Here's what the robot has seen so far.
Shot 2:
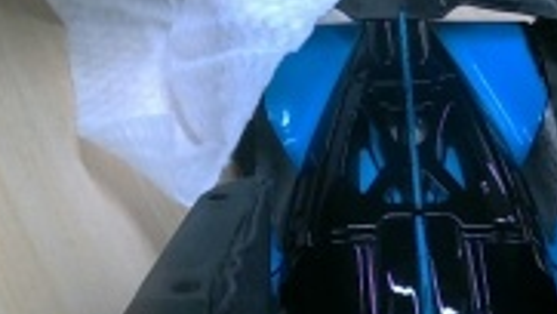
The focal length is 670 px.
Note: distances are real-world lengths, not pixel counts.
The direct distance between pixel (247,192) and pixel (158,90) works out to 78 mm.
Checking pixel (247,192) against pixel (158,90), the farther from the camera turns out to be pixel (158,90).
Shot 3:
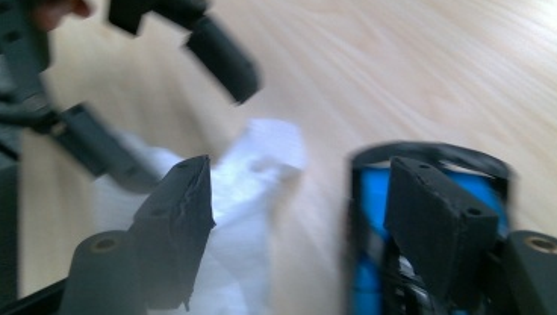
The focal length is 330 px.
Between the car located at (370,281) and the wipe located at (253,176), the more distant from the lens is the wipe.
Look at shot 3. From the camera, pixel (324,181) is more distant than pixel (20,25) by 70 mm.
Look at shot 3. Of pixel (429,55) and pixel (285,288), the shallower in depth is pixel (285,288).
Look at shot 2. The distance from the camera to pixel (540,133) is 99 mm.
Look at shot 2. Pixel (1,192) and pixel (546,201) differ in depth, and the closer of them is pixel (546,201).
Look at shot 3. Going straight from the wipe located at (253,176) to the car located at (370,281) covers 78 mm.
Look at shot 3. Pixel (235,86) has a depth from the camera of 163 mm.
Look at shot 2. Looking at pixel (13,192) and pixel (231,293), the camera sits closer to pixel (231,293).
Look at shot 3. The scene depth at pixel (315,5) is 286 mm.
